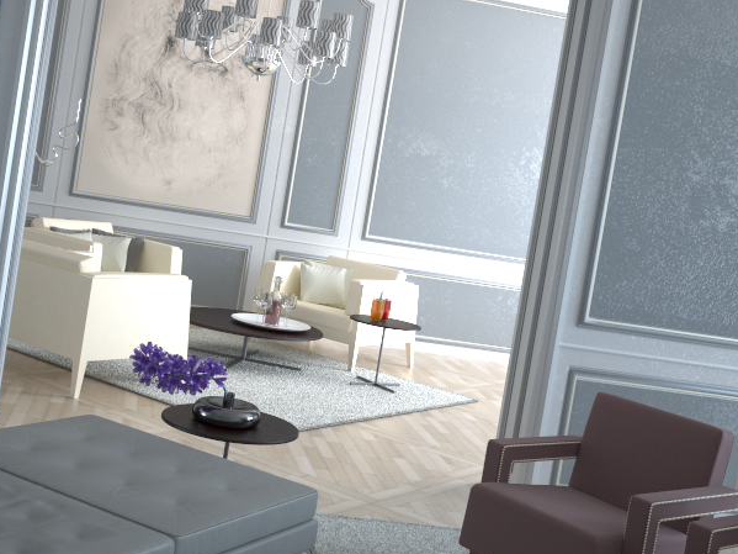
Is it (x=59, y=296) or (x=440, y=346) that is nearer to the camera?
(x=59, y=296)

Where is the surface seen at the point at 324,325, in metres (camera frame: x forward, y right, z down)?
(6.73, -0.27, 0.29)

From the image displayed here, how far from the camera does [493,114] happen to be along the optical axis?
25.8 feet

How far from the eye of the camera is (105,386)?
205 inches

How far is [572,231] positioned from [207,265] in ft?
12.7

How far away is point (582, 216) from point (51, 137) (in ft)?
14.2

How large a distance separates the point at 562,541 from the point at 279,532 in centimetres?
77

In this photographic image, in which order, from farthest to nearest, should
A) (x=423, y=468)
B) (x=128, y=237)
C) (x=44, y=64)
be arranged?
(x=128, y=237)
(x=423, y=468)
(x=44, y=64)

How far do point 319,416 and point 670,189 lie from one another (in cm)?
201

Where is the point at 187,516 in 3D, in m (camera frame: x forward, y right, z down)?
(2.45, -0.40, 0.53)

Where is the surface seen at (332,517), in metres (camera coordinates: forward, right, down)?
(3.79, -0.13, 0.82)

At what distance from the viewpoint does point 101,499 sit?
8.08 feet

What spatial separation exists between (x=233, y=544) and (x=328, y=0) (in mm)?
5627

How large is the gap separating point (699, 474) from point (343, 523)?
119cm

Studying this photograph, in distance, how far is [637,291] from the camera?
14.1ft

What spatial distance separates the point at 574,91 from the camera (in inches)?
167

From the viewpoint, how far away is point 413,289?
713cm

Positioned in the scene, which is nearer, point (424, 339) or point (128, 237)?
point (128, 237)

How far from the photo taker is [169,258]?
686 centimetres

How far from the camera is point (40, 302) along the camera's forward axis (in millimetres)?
5034

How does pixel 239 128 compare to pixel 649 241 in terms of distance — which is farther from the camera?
pixel 239 128

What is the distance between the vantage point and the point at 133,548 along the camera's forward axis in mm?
2202

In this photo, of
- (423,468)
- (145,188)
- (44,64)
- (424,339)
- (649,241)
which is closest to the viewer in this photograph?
(44,64)
